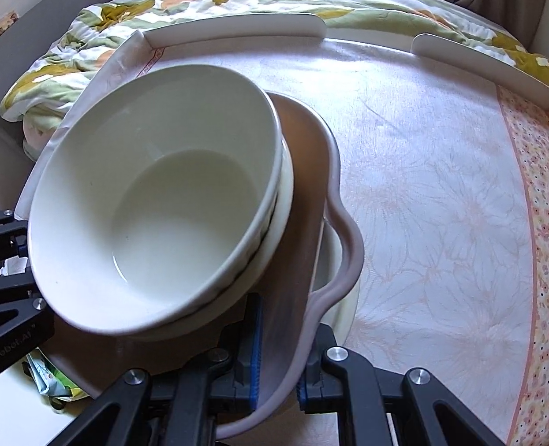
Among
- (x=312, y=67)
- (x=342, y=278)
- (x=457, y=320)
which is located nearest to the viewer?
(x=342, y=278)

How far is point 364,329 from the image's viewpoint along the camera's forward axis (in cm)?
14.5

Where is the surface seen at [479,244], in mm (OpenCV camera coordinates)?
(147, 14, 154)

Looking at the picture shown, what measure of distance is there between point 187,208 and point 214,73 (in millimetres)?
64

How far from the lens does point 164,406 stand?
6.2 centimetres

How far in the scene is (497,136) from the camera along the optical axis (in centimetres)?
18.9

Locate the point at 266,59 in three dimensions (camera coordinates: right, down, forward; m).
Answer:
(-0.008, -0.180, 0.259)

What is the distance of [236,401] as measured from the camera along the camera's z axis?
0.063m

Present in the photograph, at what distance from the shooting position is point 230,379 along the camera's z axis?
0.070 metres

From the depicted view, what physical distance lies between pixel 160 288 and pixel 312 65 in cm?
25.1

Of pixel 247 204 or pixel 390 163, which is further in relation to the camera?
pixel 390 163

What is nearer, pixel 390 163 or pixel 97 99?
pixel 390 163

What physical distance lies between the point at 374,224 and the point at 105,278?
0.161 m

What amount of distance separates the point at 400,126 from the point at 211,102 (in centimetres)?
16.3

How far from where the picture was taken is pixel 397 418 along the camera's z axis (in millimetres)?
59

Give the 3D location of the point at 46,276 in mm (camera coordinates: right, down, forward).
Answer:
(-87, 19, 75)

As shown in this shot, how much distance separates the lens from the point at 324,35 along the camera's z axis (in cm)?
25.6

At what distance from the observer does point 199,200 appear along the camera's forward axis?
125 millimetres

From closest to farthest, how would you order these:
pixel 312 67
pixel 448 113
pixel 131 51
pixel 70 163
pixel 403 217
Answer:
pixel 70 163 → pixel 403 217 → pixel 448 113 → pixel 312 67 → pixel 131 51

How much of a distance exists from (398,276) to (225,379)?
126mm

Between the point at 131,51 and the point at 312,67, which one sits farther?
the point at 131,51

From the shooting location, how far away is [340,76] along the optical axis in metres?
0.234

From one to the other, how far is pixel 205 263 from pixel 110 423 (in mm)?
75
